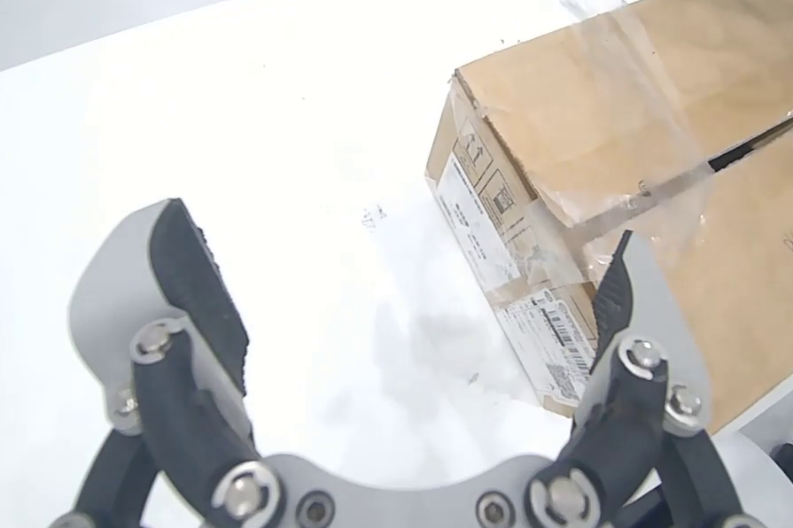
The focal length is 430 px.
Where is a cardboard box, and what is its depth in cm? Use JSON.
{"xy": [572, 136], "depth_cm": 24.3}
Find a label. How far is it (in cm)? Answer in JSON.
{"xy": [493, 267], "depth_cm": 32.3}
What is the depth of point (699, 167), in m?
0.239
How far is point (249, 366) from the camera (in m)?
0.345
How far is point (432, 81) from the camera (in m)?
0.441
